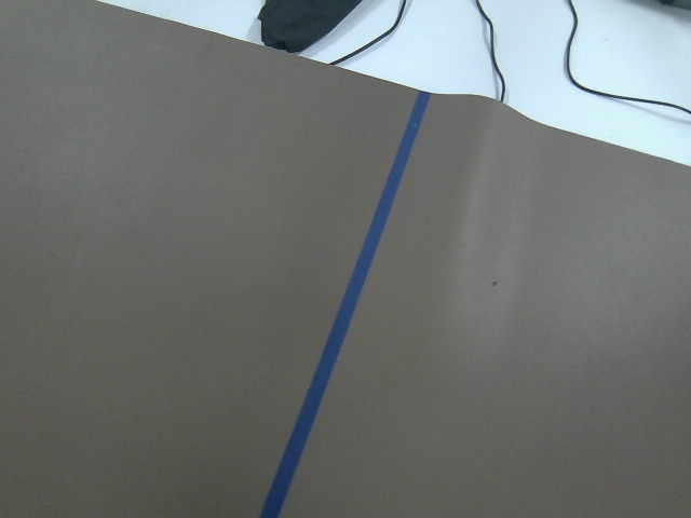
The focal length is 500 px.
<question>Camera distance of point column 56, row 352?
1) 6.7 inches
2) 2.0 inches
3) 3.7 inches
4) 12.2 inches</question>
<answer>4</answer>
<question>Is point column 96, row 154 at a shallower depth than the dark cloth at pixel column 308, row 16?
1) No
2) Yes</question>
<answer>2</answer>
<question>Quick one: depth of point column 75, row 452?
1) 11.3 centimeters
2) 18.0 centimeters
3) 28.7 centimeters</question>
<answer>3</answer>
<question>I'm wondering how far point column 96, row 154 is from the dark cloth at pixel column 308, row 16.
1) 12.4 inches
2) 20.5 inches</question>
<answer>1</answer>
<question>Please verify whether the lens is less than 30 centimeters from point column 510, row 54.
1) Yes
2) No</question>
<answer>2</answer>
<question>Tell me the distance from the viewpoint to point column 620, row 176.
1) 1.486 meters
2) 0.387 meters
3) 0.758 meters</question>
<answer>2</answer>
